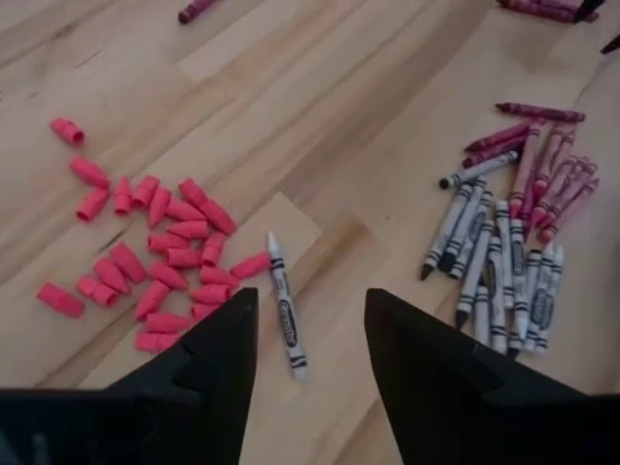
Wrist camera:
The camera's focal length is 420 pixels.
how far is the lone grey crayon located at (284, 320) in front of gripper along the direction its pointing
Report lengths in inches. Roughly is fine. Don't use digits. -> five inches
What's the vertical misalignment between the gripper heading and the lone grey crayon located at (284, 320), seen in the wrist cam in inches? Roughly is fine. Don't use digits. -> three inches down
